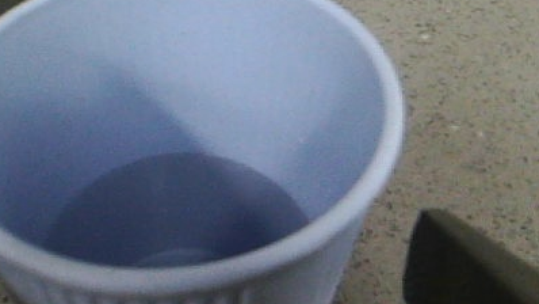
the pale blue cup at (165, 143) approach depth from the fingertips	61 mm
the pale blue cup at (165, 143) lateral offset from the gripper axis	5 mm left
